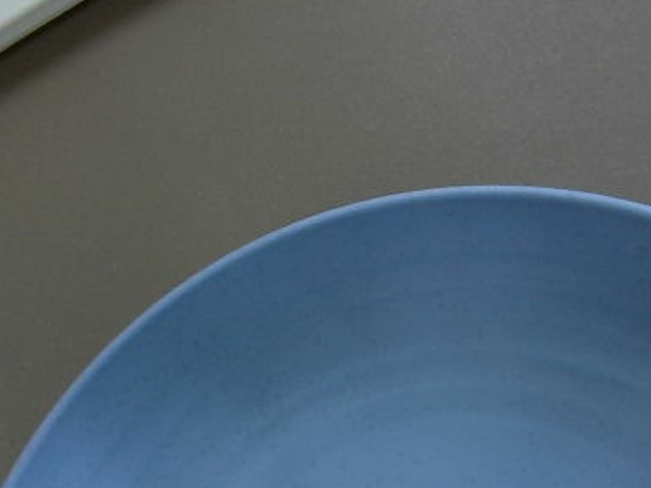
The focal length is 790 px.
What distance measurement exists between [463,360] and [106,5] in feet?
0.568

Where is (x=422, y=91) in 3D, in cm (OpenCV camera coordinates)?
(2.7, -4.2, 22.1)

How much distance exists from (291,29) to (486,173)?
79mm

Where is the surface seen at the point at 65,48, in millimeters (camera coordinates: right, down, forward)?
(-85, -64, 269)

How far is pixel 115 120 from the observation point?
25.0 centimetres

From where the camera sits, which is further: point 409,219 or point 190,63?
point 190,63

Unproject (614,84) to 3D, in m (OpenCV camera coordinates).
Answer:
(0.075, -0.041, 0.204)

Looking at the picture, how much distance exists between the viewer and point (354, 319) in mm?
185

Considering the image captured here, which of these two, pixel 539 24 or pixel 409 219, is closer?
pixel 409 219

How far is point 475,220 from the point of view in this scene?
0.579ft

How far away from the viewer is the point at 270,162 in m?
0.227

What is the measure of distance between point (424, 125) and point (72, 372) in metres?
0.119

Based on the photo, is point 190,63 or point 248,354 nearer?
point 248,354

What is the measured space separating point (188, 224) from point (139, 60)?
2.48 inches

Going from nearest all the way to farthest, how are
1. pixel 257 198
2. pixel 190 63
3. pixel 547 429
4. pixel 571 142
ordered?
1. pixel 547 429
2. pixel 571 142
3. pixel 257 198
4. pixel 190 63

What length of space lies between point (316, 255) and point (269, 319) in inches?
0.75

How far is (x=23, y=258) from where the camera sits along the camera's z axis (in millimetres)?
241

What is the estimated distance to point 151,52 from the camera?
0.257 metres

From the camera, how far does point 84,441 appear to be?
0.180 metres

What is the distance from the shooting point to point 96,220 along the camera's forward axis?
0.782 ft

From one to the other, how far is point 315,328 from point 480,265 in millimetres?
41

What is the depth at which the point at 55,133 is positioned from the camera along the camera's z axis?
0.256 meters

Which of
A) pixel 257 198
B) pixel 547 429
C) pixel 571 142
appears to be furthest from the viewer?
pixel 257 198
